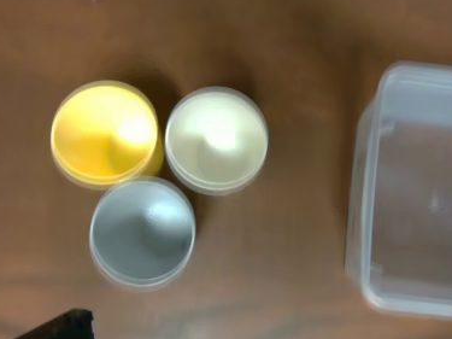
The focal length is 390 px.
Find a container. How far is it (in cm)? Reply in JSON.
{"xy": [216, 138], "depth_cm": 35.1}
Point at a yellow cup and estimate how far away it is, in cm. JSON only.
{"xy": [106, 139], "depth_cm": 35.9}
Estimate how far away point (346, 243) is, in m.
0.380
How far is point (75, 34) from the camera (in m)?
0.381
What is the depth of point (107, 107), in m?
0.318
